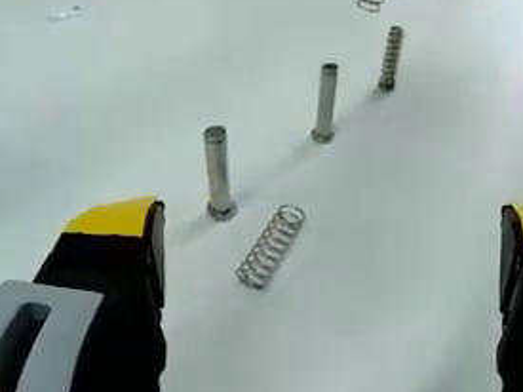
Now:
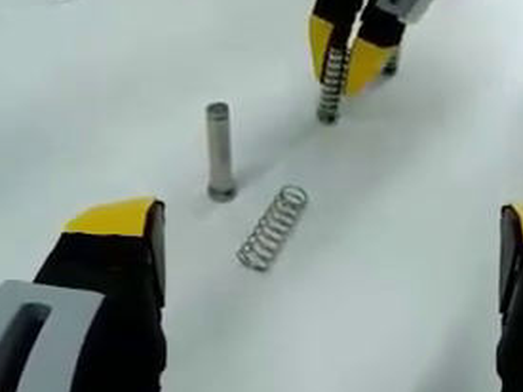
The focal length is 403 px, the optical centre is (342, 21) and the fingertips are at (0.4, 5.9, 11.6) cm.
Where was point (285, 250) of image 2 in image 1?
[282, 267]
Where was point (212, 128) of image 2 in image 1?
[209, 150]
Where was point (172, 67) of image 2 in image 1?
[171, 86]
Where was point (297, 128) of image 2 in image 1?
[294, 148]
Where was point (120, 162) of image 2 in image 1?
[121, 182]
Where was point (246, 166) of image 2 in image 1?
[243, 187]
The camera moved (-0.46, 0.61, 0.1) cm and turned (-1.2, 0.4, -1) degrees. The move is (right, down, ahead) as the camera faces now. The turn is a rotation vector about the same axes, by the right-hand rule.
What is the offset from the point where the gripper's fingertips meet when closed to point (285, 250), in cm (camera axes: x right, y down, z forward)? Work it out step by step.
In image 1: (282, 267)
Lens distortion: too large to triangulate
Estimated depth ≈ 17.3 cm
Right of the camera ≈ -2.8 cm
Down from the camera ≈ 11.2 cm
From the fingertips = (right, down, depth) - fingertips = (-2.8, 11.2, 17.3) - (0.4, 5.9, 11.6) = (-3.2, 5.3, 5.7) cm
Would the fingertips close on that exact spot? no
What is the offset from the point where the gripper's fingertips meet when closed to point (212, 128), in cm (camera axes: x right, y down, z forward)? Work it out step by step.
In image 1: (209, 150)
Lens distortion: too large to triangulate
Estimated depth ≈ 17.9 cm
Right of the camera ≈ -6.2 cm
Down from the camera ≈ 5.1 cm
From the fingertips = (right, down, depth) - fingertips = (-6.2, 5.1, 17.9) - (0.4, 5.9, 11.6) = (-6.6, -0.8, 6.3) cm
Would the fingertips close on that exact spot? no
